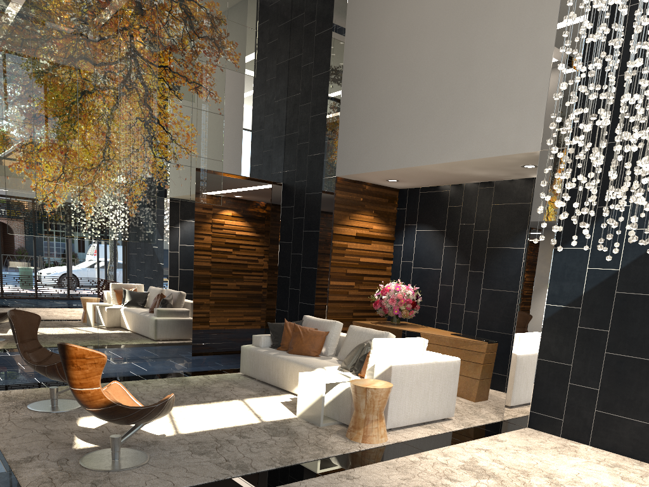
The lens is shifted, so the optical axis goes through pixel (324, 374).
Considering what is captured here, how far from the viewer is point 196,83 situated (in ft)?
22.4

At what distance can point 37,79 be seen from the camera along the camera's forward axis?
228 inches

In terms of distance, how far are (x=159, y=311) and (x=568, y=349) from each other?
18.3 feet

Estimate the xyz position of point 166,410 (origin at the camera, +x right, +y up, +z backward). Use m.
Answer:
(-1.18, -0.27, -4.09)

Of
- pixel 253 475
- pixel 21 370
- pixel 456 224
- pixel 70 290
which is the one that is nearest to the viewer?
pixel 253 475

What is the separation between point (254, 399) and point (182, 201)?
356 centimetres

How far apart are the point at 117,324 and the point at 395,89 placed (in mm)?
4857

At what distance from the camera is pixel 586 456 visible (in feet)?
16.2

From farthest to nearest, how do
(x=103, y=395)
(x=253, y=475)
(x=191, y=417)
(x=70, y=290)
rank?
1. (x=70, y=290)
2. (x=191, y=417)
3. (x=253, y=475)
4. (x=103, y=395)

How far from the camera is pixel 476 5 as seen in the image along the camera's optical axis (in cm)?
590

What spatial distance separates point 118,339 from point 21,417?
9.79 ft

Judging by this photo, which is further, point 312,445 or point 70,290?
point 70,290

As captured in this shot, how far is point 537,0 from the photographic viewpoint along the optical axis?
211 inches

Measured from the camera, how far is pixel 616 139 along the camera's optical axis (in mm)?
3480

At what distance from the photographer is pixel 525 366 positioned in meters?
5.75

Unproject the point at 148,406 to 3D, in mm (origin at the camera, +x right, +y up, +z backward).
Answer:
(-1244, -226, -3865)

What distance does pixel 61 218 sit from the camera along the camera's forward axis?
619 centimetres

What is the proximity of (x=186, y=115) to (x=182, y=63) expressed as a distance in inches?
22.7

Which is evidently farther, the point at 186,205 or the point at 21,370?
the point at 186,205

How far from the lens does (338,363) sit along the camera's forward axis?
637 cm

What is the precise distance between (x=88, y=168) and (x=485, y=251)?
5.12 m

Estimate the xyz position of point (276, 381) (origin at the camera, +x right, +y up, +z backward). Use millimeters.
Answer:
(-594, -80, -6692)

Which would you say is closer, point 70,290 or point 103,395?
point 103,395
